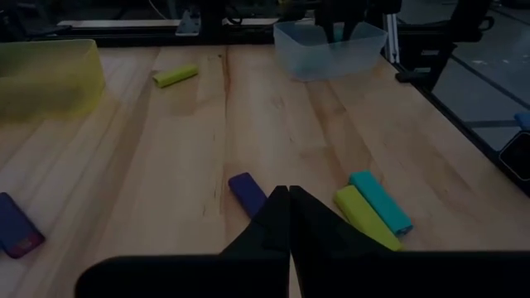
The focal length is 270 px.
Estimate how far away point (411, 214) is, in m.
0.273
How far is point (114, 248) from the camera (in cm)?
24.0
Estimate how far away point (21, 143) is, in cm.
34.0
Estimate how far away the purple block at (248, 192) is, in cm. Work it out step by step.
Physical size ≈ 2.7 cm
Opposite edges: (237, 201), (258, 185)
Apparent size = √((258 − 237)² + (201 − 185)²) = 26 px
Distance = focal length × physical size ÷ apparent size = 270 × 2.7 ÷ 26 = 28.0 cm
